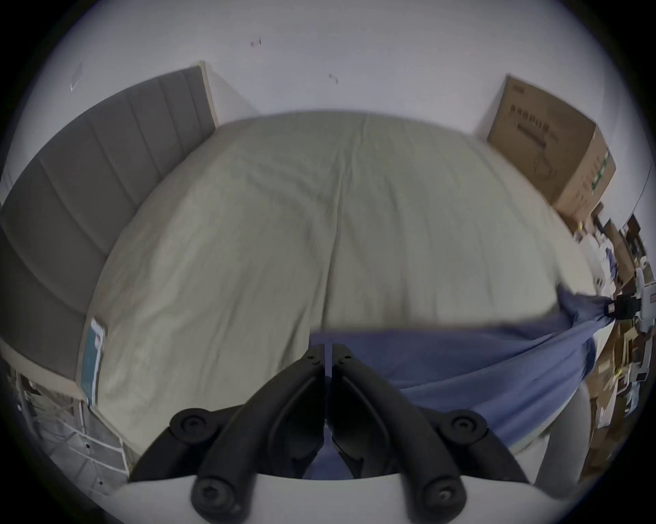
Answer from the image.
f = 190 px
Check whether the distance from the camera to the surface at (x=439, y=325) is below 10 cm. Yes or no?

no

Check whether the distance from the camera to the surface at (x=345, y=230) is below 10 cm. Yes or no?

no

Check whether the distance from the camera to the surface at (x=232, y=136) is below 30 cm. Yes or no?

no

Check whether the distance from the camera to the surface at (x=396, y=210) is below 20 cm. Yes or no?

no

Check whether the distance from the camera to the surface at (x=272, y=363) is below 31 cm. Yes or no?

yes

Check whether the distance from the camera to the surface at (x=461, y=132) is below 60 cm. Yes or no?

no

How far apart are the surface at (x=345, y=230) and the surface at (x=439, y=325) in real space, point to point?

18.5 cm

